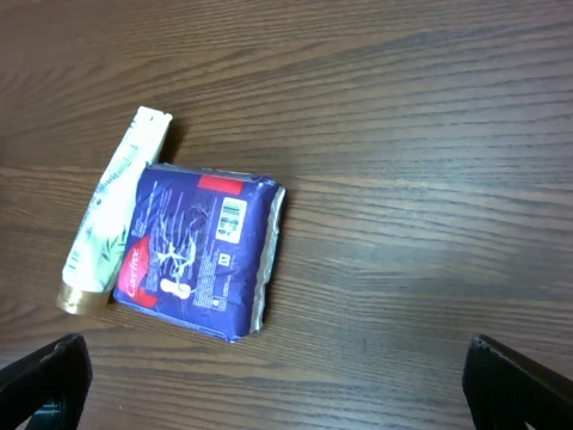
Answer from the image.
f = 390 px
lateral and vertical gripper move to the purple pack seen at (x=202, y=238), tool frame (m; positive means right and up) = -0.057, -0.072
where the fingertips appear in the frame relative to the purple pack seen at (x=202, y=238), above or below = below
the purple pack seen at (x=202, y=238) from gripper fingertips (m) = 0.214
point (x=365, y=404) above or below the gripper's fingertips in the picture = below
